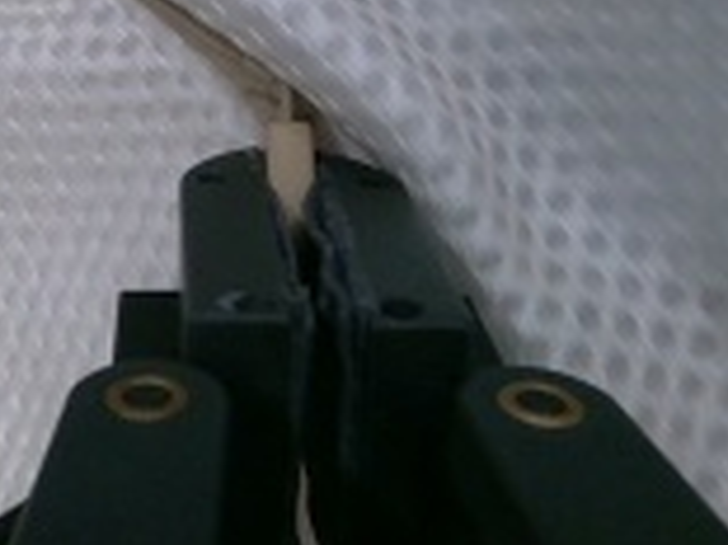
Query: What is the depth value of the surface at x=218, y=194?
Result: 8.8 cm
Query: Quick one: the surface at x=21, y=237 nearer the lens than the surface at x=542, y=166? Return a boolean.
Result: false
Query: How far is the surface at x=96, y=265 to the surface at x=542, y=166?
Result: 4.9 cm
